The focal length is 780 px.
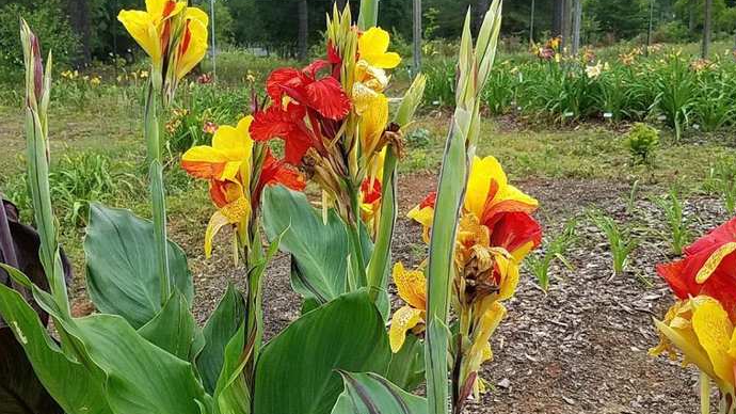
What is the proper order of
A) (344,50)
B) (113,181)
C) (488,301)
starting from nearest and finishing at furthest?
(488,301)
(344,50)
(113,181)

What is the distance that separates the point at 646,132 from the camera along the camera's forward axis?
4.80 meters

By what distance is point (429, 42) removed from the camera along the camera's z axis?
20.0m

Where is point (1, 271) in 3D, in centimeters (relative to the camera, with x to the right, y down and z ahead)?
(-55, 10, 122)

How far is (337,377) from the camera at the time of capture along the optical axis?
1.08 metres

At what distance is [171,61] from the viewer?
1144mm

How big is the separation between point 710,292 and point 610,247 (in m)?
2.80

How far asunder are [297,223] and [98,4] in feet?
85.3

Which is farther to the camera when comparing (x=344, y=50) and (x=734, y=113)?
(x=734, y=113)

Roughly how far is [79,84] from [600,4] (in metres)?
23.3

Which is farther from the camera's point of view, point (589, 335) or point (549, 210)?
point (549, 210)

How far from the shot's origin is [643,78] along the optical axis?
22.9 ft

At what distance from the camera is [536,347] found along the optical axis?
2626 millimetres

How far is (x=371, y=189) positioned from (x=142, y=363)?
43 cm

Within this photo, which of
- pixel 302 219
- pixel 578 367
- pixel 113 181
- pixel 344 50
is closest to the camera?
pixel 344 50

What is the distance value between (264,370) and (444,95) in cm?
776

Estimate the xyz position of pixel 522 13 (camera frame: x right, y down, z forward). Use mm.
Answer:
(5609, -7023, 28328)

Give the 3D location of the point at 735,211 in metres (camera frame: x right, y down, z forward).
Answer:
(1.74, 0.02, 3.59)

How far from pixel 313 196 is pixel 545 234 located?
5.63ft

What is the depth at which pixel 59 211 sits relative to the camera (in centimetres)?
471

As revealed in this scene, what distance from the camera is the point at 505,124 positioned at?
24.7 ft

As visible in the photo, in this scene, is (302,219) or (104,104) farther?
(104,104)

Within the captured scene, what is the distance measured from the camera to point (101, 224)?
1.50 metres
